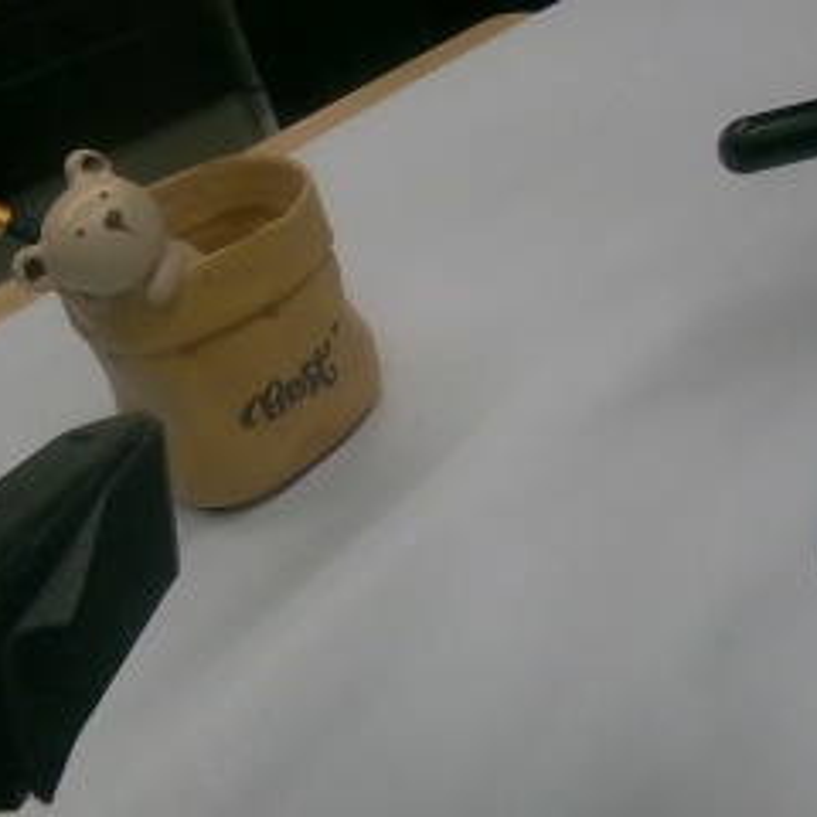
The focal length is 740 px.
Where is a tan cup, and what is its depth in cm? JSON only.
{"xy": [246, 359], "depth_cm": 19.7}
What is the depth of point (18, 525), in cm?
6.7
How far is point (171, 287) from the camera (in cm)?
17.7
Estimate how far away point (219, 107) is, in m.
1.706
